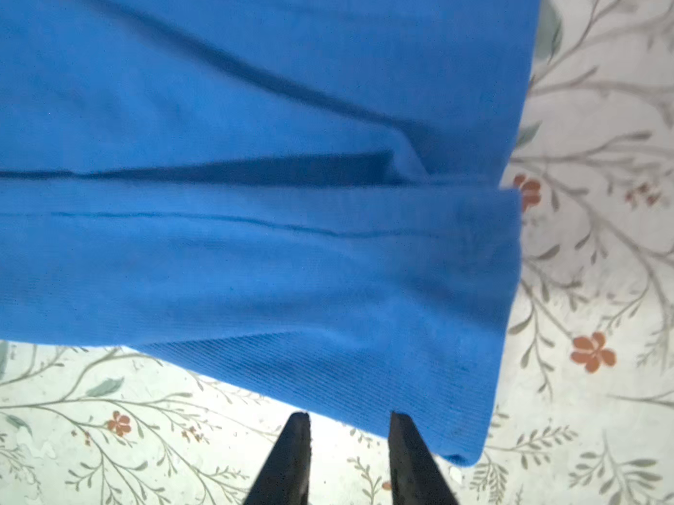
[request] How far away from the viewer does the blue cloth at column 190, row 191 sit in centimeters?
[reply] 14.4 cm.
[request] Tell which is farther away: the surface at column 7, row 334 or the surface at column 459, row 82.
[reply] The surface at column 7, row 334.
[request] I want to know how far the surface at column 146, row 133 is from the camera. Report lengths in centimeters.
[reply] 15.1 cm.
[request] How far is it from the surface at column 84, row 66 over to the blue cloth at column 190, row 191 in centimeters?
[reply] 7.8 cm.
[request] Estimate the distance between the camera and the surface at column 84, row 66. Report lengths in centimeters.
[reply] 15.4 cm.
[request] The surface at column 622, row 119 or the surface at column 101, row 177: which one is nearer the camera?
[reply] The surface at column 622, row 119.
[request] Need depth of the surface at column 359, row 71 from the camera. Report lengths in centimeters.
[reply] 14.0 cm.
